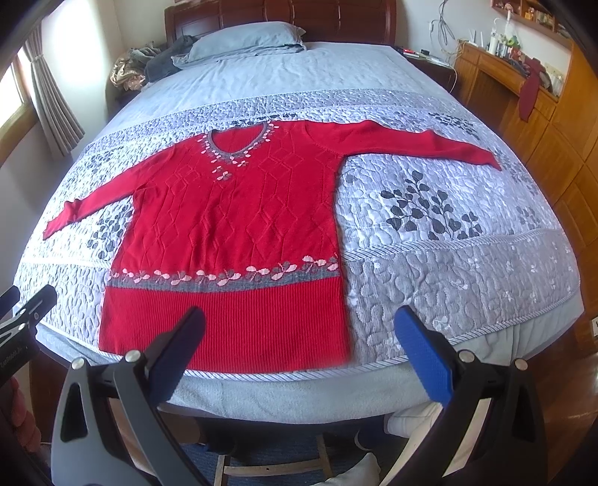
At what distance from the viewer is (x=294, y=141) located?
0.49 meters

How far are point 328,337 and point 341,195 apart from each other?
0.23 m

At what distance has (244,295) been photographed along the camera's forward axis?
0.29 m

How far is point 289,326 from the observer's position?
0.27 metres

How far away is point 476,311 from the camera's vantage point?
0.25 metres

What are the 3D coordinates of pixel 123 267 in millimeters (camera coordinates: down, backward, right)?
(37, -316, -310)

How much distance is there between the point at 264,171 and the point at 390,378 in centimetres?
41.2

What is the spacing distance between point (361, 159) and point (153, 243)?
427 mm

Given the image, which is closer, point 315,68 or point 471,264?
point 471,264

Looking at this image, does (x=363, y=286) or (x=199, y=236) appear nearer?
(x=363, y=286)

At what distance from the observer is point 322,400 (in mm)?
236

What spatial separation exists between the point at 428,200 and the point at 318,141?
270 millimetres

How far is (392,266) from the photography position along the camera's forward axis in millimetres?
304

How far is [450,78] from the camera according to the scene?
1.22 m

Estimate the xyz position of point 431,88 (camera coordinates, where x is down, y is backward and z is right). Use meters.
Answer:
(-0.694, -0.712, 0.579)

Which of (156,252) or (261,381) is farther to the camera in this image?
(156,252)

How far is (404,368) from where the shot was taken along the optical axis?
0.24 meters

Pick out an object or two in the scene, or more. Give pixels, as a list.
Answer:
- wooden desk [502,73]
